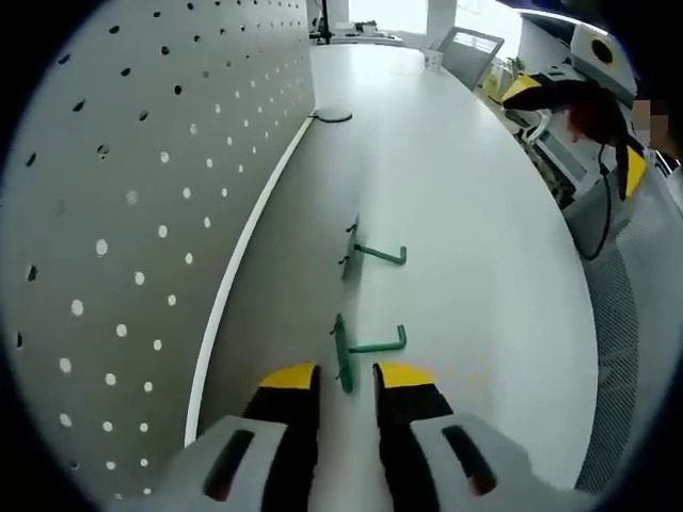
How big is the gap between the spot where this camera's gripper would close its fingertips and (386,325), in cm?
3.3

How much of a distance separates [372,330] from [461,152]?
246 mm

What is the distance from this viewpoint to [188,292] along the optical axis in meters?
0.107

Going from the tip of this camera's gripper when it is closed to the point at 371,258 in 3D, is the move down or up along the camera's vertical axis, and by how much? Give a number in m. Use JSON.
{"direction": "up", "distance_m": 0.052}

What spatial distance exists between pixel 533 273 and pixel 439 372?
0.420 feet

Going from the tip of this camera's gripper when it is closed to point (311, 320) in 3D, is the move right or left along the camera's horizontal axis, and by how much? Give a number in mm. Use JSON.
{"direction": "left", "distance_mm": 18}

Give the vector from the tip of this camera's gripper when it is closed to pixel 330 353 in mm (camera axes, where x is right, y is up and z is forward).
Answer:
(-6, -6, 4)

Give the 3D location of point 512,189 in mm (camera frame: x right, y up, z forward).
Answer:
(201, 85, 204)

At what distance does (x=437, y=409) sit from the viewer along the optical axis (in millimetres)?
66

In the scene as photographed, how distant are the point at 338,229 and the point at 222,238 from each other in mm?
87

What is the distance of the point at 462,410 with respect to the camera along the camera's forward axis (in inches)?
4.10

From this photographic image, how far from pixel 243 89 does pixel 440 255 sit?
19.4 centimetres

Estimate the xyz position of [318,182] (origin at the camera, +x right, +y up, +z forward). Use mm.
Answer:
(-24, 73, 204)

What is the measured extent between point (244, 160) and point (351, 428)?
0.640 feet

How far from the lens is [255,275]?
156mm

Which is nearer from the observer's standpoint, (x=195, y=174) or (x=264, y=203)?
(x=195, y=174)

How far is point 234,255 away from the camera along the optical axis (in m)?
0.156

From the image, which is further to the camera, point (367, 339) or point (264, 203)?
point (264, 203)

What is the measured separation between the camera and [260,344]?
0.429 feet

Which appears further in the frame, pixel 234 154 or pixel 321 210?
pixel 321 210

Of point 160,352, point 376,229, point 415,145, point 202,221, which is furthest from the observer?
point 415,145

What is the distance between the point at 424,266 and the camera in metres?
0.157

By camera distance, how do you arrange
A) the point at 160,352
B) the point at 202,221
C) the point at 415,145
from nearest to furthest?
the point at 160,352
the point at 202,221
the point at 415,145

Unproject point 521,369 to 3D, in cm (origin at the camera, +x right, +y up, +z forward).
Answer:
(12.9, -7.9, 11.1)

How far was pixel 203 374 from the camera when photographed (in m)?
0.115

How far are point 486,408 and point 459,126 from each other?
1.204 ft

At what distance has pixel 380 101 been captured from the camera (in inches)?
12.46
